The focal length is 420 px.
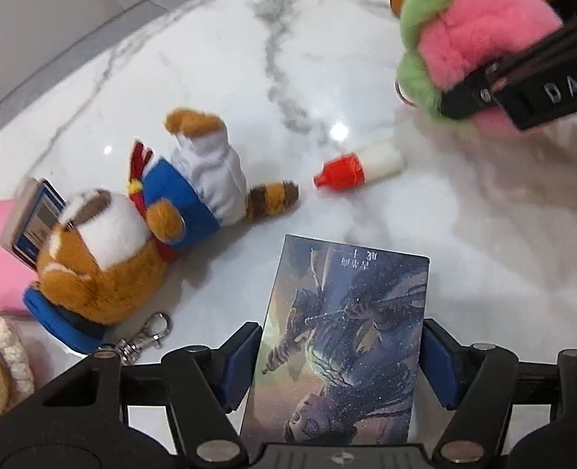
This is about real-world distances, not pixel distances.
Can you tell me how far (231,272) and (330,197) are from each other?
0.220ft

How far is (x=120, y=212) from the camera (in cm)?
17.2

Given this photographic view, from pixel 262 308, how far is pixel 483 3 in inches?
6.83

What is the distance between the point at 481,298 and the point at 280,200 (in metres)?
0.112

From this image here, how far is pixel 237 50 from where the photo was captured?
0.991 ft

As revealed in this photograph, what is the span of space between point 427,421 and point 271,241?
0.118m

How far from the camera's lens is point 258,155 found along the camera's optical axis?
245 mm

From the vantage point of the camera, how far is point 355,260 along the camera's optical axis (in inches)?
5.85

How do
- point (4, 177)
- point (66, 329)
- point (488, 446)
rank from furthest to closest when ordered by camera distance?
point (4, 177)
point (66, 329)
point (488, 446)

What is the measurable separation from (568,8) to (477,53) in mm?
67

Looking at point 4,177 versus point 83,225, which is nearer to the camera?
point 83,225

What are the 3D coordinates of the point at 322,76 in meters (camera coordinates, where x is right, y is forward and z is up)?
(0.022, 0.274, 0.109)

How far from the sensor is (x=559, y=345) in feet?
0.542

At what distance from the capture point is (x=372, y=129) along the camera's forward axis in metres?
0.244

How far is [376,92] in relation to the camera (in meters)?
0.260

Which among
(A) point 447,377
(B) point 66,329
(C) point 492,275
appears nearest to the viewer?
(A) point 447,377

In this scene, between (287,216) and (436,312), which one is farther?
(287,216)

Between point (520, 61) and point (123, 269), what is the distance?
17.5 cm

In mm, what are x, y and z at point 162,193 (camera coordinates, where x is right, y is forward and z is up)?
(-58, 183, 18)

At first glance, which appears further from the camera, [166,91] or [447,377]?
[166,91]

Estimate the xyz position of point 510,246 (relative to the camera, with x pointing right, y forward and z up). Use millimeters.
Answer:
(115, 195, -6)

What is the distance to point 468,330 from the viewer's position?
6.99 inches

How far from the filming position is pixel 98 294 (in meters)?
0.162
